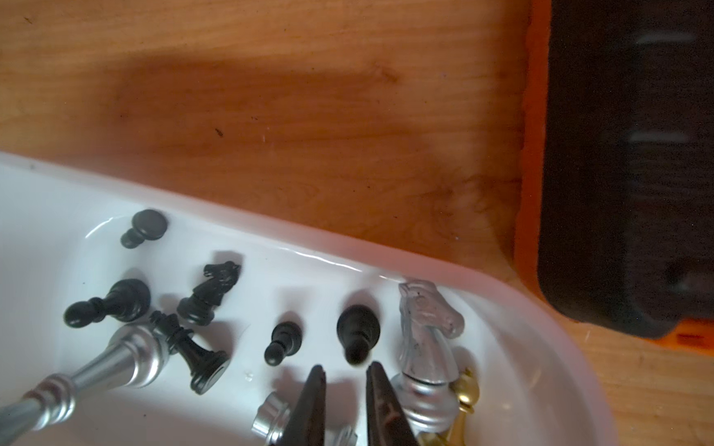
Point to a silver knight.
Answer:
(426, 326)

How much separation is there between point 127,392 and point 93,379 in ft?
0.145

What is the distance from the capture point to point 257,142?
146 millimetres

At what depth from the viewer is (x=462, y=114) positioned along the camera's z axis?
0.452 ft

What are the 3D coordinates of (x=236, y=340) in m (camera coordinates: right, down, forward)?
(-0.063, 0.057, 0.143)

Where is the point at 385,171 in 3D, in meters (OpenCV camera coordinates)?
(0.014, -0.025, 0.140)

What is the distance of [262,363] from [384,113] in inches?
5.35

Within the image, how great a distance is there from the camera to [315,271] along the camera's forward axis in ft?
0.458

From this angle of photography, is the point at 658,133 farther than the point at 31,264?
No

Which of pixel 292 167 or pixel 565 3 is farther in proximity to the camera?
pixel 292 167

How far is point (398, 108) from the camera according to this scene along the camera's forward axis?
140mm

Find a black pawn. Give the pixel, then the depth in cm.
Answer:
[358,330], 12.5 cm

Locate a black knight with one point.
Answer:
[212, 291]

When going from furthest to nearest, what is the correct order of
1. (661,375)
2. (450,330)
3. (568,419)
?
(661,375) → (450,330) → (568,419)

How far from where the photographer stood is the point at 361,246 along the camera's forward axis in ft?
0.248

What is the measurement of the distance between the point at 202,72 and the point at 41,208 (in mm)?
96

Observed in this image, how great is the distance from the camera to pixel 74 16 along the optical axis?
0.156 metres

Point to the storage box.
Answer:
(26, 196)

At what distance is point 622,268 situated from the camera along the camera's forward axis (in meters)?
0.080

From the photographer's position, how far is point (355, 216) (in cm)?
14.1

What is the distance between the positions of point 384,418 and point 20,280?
18.0 cm
